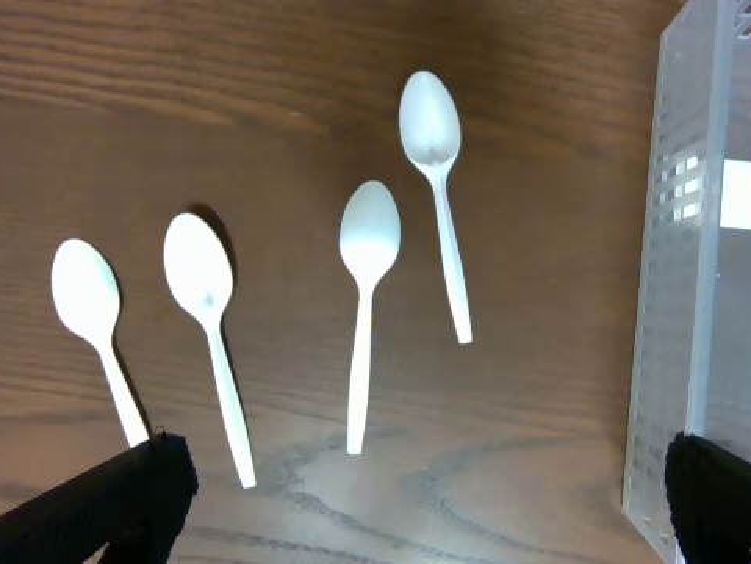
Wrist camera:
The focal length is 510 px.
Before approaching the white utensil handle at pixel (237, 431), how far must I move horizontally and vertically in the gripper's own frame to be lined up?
4.4 inches left and 5.7 inches down
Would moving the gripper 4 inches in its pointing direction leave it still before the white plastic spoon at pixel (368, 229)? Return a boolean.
True
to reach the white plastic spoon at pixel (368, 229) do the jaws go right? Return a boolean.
False
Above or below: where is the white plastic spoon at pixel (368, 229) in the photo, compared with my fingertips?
Above
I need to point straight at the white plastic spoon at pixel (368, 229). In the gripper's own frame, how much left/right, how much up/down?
1.3 inches left and 1.4 inches down
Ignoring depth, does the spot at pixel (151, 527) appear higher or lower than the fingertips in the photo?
Lower
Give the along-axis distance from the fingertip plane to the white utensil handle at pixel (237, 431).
~6.6 inches
